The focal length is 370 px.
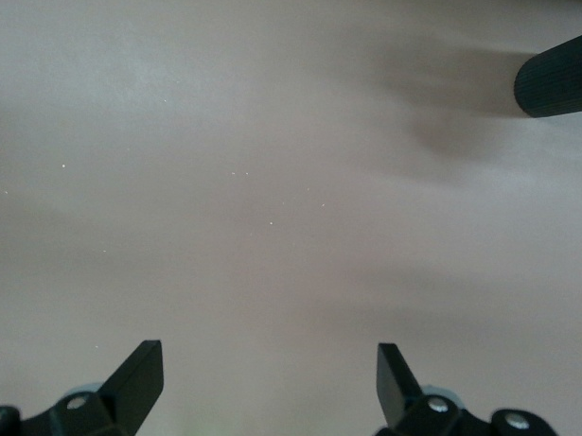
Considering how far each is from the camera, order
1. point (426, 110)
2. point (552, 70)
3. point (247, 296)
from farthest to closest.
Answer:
point (247, 296) → point (426, 110) → point (552, 70)

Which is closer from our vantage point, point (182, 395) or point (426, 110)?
point (426, 110)

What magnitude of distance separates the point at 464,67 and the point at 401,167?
0.178 meters

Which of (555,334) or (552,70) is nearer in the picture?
(552,70)

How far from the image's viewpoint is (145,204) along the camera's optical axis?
0.588m

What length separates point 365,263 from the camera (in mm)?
605

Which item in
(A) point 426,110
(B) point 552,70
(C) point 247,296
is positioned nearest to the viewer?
(B) point 552,70

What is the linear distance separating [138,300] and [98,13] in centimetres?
44.7

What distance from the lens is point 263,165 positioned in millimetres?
579

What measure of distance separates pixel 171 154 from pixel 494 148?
0.511 meters

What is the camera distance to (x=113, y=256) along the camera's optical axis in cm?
60.2

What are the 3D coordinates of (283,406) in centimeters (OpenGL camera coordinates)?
(-1.3, -33.5, -64.8)

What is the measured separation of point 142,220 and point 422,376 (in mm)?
549

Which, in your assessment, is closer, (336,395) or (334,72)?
(334,72)

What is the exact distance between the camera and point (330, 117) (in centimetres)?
56.7

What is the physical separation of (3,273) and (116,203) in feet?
0.745

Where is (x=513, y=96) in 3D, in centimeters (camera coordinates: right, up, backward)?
(34.8, 19.0, -56.2)

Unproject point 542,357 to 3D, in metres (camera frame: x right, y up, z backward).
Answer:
(0.446, -0.248, -0.634)

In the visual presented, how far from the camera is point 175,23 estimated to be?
544 mm

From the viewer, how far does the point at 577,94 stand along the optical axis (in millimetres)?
426

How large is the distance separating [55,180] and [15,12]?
246 mm

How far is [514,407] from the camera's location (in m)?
0.650

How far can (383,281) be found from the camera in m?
0.610
